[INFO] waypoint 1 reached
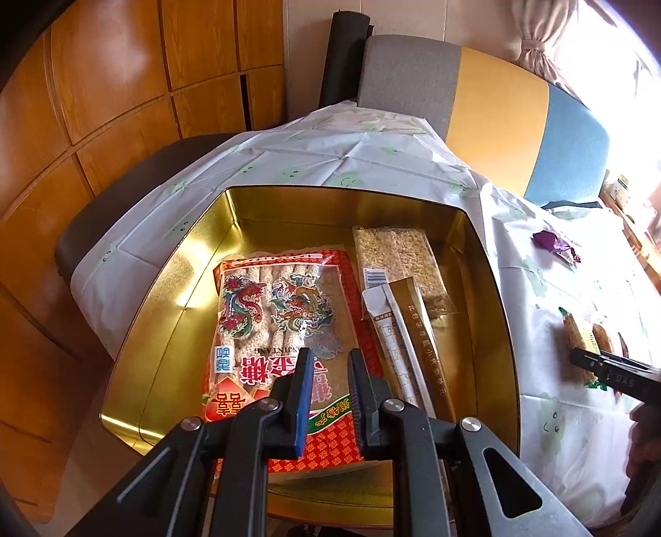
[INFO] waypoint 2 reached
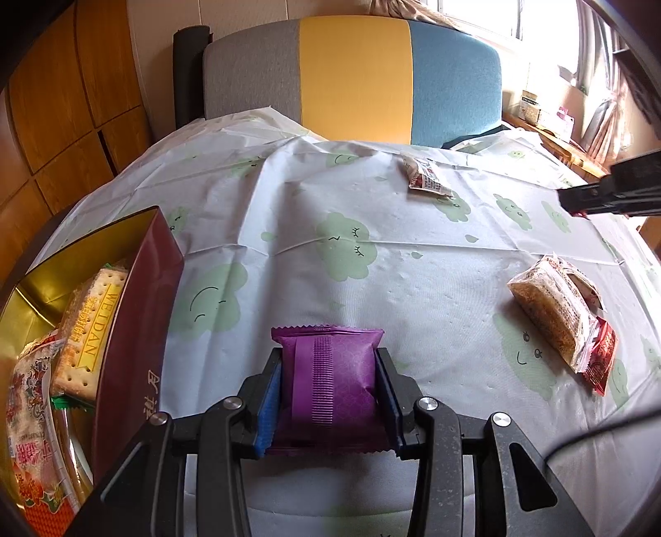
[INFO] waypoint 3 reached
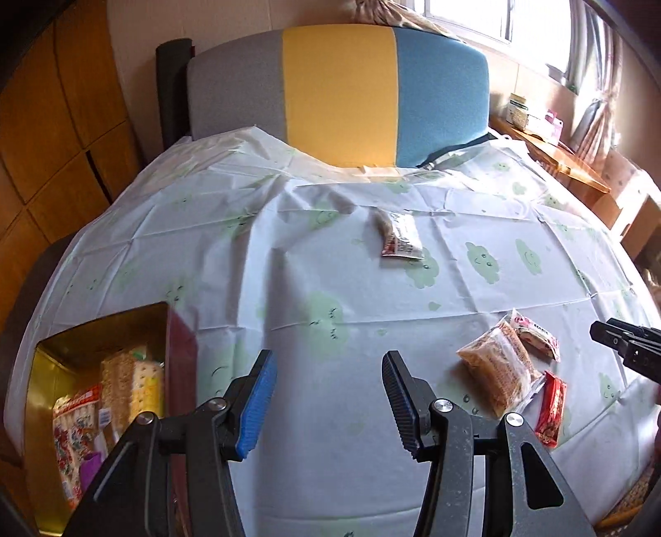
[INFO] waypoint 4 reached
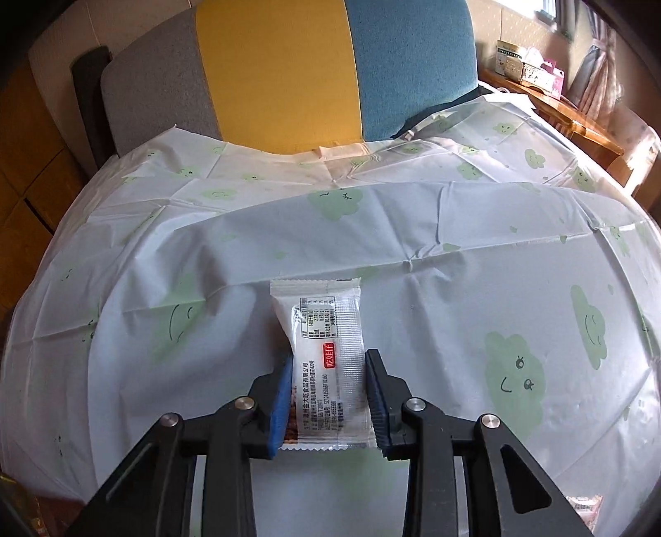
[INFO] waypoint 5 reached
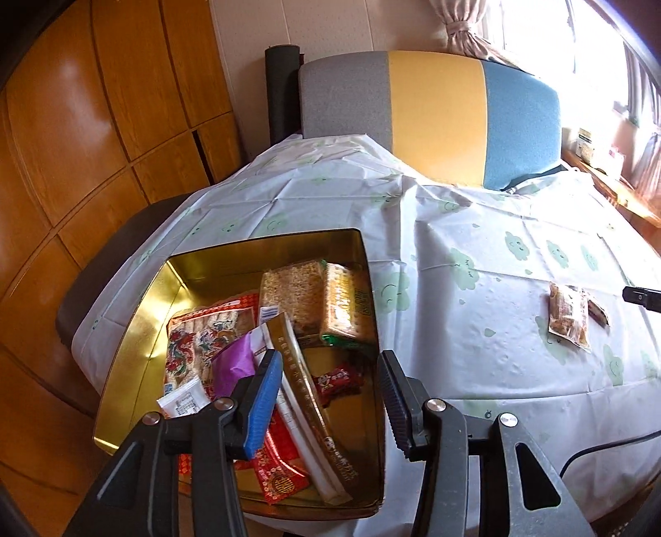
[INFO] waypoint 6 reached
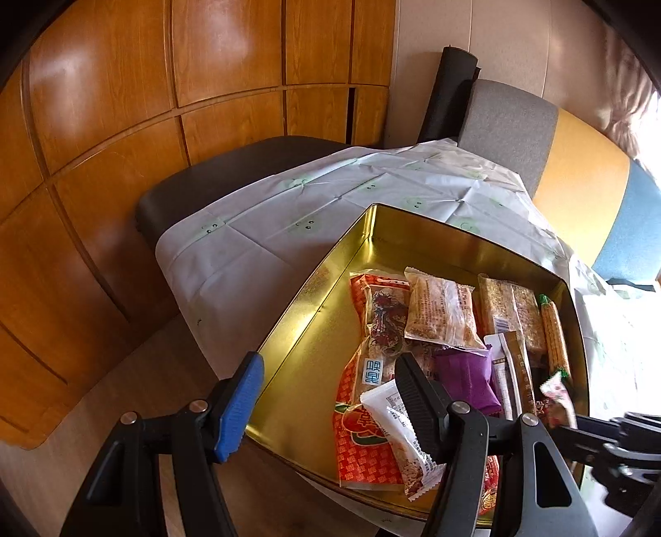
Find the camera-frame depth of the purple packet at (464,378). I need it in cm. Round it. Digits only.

16

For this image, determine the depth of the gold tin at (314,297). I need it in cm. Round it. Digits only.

23

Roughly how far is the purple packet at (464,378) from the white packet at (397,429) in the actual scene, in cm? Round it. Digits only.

6

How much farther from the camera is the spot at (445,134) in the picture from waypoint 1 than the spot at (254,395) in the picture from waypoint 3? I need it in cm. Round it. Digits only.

67

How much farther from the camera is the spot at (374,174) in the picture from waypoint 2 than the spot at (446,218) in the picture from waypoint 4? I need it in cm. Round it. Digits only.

8

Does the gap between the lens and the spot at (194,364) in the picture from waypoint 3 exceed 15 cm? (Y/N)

Y

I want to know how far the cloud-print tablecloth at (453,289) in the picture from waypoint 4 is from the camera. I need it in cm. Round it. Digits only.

14

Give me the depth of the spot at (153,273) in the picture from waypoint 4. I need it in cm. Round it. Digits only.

17

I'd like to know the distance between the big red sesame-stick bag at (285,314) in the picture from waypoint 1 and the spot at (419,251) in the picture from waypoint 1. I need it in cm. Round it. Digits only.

14

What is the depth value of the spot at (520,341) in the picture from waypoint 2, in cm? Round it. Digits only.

13

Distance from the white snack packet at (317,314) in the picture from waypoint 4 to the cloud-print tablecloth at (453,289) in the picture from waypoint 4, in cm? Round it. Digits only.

9

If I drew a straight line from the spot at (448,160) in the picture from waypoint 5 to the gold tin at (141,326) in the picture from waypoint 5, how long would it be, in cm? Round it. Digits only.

105

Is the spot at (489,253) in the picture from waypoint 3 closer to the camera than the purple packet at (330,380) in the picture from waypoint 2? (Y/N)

N

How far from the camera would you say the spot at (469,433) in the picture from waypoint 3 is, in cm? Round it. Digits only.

6

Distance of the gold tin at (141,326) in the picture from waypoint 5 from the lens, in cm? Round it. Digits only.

25

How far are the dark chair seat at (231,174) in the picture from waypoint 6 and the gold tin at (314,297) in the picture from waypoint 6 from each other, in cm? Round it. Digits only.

42

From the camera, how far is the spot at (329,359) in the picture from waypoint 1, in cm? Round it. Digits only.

19

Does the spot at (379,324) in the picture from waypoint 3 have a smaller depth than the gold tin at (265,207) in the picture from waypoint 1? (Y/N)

Y

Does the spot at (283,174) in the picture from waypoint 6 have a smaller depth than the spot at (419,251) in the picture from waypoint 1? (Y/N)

N

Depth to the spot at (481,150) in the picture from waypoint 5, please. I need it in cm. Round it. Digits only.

74

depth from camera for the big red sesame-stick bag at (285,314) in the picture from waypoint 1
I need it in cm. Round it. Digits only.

21

